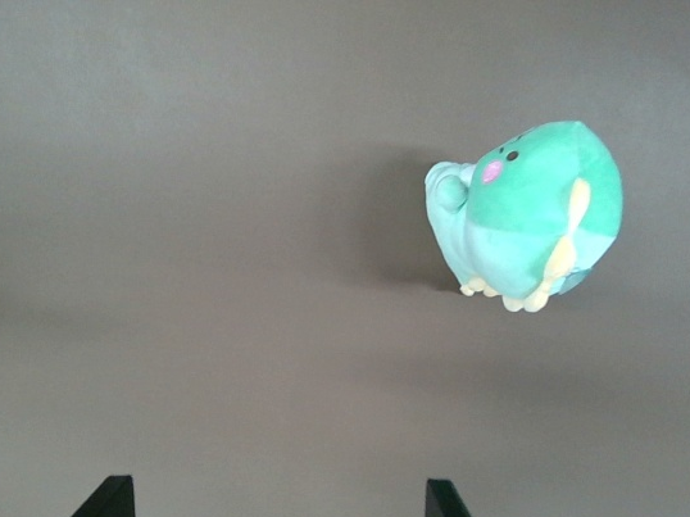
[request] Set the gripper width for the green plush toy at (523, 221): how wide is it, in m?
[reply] around 0.111 m
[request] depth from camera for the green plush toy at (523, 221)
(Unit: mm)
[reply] around 328 mm
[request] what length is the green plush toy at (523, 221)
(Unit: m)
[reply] around 0.155 m
